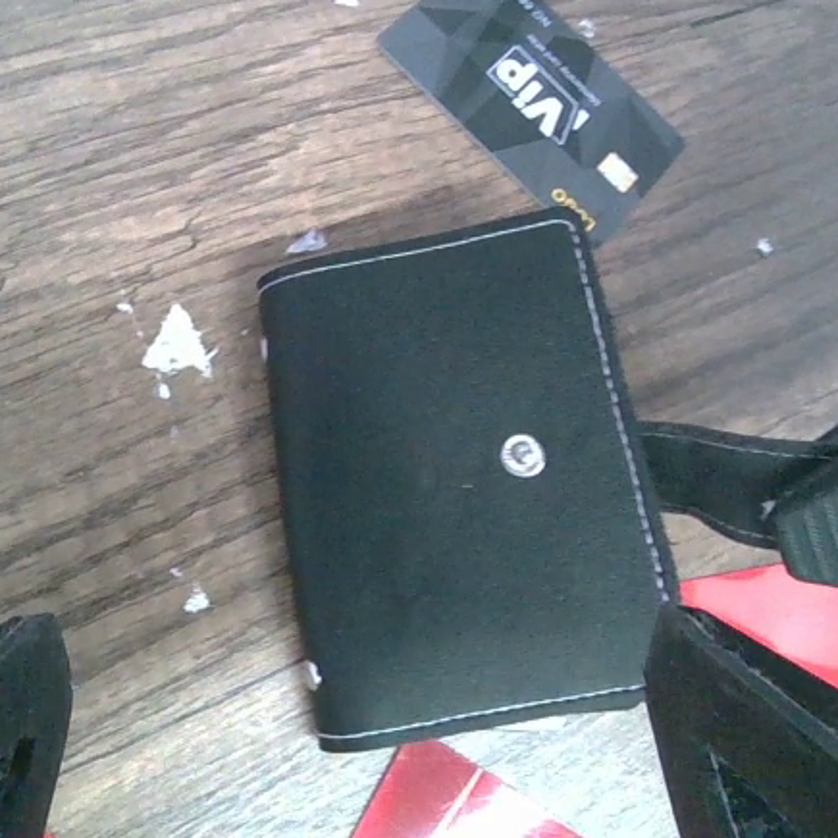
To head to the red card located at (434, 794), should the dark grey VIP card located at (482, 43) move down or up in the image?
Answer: Down
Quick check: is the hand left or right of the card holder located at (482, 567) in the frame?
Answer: Left
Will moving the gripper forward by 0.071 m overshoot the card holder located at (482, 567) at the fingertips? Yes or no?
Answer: Yes
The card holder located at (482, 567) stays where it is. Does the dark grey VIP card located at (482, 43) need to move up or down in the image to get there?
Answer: Down
